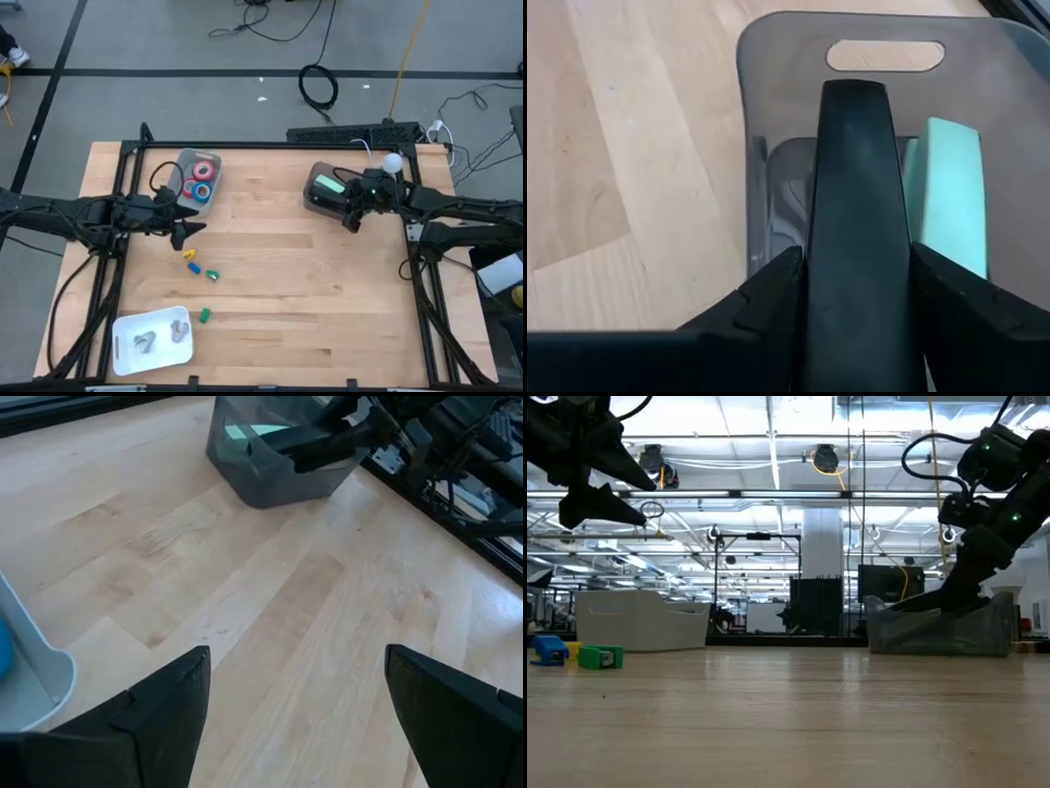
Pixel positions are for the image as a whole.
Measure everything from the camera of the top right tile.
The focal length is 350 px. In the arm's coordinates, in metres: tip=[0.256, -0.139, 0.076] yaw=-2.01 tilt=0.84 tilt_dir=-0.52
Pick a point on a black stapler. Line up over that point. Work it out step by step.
Black stapler: pixel (862, 227)
Going straight down, the gripper lands at: (852, 258)
Error right in the picture ≈ 0.001 m
Error up in the picture ≈ 0.006 m
Picture right, in the arm's axes = (cos(yaw), sin(yaw)) = (cos(-2.01), sin(-2.01)) = (-0.425, -0.905)
Picture up, in the arm's axes = (-sin(yaw), cos(yaw)) = (0.905, -0.425)
Move = error right × picture right + error up × picture up = 0.001 × (-0.425, -0.905) + 0.006 × (0.905, -0.425) = (0.005, -0.003) m
New position = tip + move = (0.256, -0.139) + (0.005, -0.003) = (0.261, -0.142) m
Distance to move = √(0.005² + (-0.003)²) = 0.006 m
Lined up already (within 0.02 m)? 0.006 < 0.02, so yes
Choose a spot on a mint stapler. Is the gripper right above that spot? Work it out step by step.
Mint stapler: pixel (947, 186)
Going straight down, the gripper lands at: (852, 258)
Error right in the picture ≈ 0.049 m
Error up in the picture ≈ 0.044 m
Picture right, in the arm's axes = (cos(yaw), sin(yaw)) = (cos(-2.01), sin(-2.01)) = (-0.425, -0.905)
Picture up, in the arm's axes = (-sin(yaw), cos(yaw)) = (0.905, -0.425)
Move = error right × picture right + error up × picture up = 0.049 × (-0.425, -0.905) + 0.044 × (0.905, -0.425) = (0.019, -0.063) m
New position = tip + move = (0.256, -0.139) + (0.019, -0.063) = (0.275, -0.202) m
Distance to move = √(0.019² + (-0.063)²) = 0.066 m
Lined up (within 0.02 m)? 0.066 ≥ 0.02, so no
